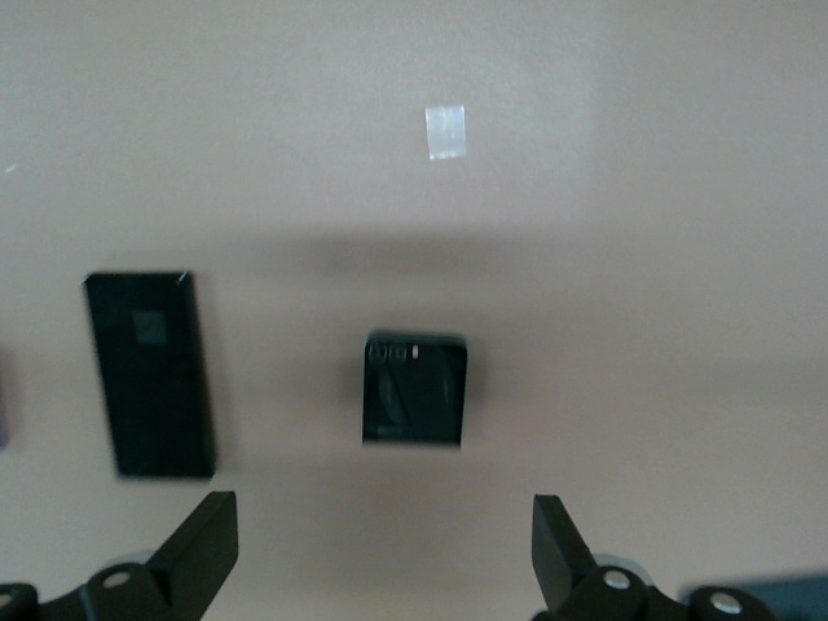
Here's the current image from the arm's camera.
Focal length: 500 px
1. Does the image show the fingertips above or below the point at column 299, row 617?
In the image, the fingertips are above the point at column 299, row 617.
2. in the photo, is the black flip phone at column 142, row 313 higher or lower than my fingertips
The black flip phone at column 142, row 313 is higher in the photo.
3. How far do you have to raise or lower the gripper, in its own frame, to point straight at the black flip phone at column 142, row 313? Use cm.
Shift 4.8 cm up.
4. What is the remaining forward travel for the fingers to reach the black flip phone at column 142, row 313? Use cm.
That'd be 18.1 cm.
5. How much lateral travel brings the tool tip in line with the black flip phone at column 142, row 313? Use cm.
Estimate: 17.8 cm to the left.
